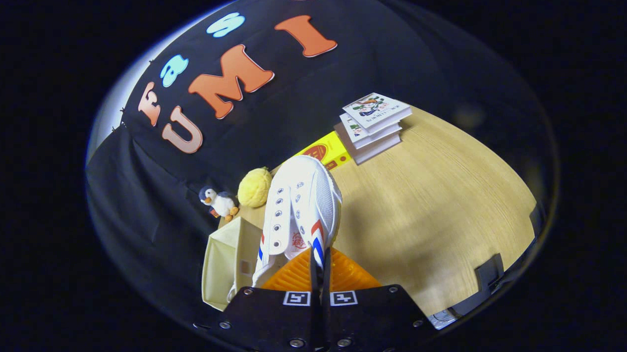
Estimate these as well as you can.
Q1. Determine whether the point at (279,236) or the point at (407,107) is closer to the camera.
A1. the point at (279,236)

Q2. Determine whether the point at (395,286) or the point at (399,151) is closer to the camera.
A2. the point at (395,286)

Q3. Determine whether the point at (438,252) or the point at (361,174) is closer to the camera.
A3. the point at (438,252)

